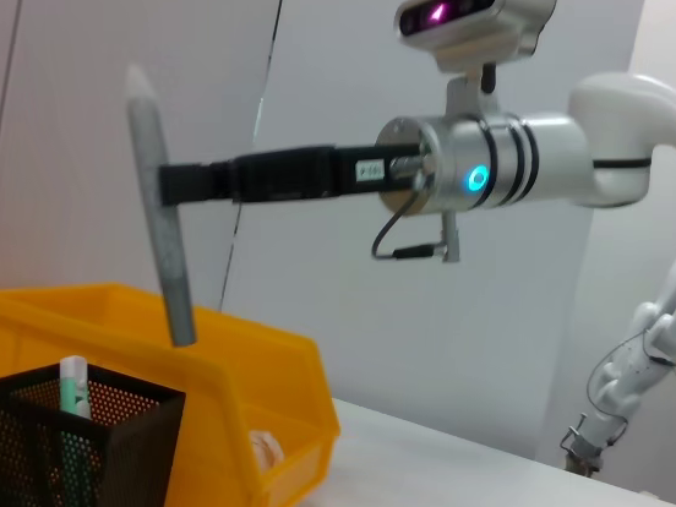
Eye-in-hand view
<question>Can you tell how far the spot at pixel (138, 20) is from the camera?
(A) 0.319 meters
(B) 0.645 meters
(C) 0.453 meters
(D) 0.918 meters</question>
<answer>B</answer>
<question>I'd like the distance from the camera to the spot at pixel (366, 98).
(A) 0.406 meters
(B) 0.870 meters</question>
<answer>B</answer>
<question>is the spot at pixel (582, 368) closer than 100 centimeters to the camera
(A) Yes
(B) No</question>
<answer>B</answer>
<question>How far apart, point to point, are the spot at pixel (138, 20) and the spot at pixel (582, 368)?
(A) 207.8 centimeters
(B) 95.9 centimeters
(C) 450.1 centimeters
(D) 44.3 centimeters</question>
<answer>A</answer>
